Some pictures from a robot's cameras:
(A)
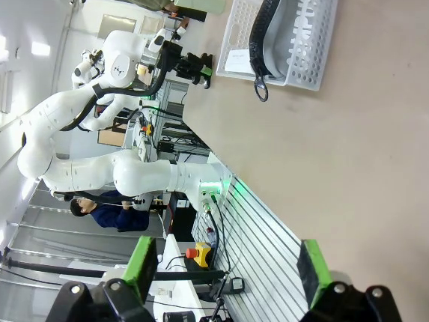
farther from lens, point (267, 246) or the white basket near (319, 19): Point (267, 246).
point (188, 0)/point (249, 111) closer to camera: Point (249, 111).
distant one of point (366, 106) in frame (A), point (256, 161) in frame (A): Point (256, 161) in frame (A).
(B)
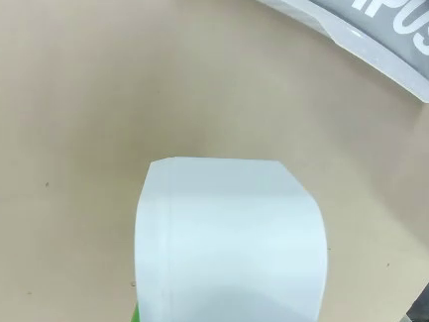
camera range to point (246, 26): 0.22 m.
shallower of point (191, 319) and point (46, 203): Point (191, 319).
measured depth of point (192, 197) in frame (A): 1.03 m.
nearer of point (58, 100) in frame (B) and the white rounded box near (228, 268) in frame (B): The white rounded box near (228, 268) in frame (B).
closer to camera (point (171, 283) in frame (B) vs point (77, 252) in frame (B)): Point (171, 283) in frame (B).
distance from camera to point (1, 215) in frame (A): 2.51 m.
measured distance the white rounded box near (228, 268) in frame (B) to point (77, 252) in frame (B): 0.21 m.
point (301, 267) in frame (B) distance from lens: 0.08 m.
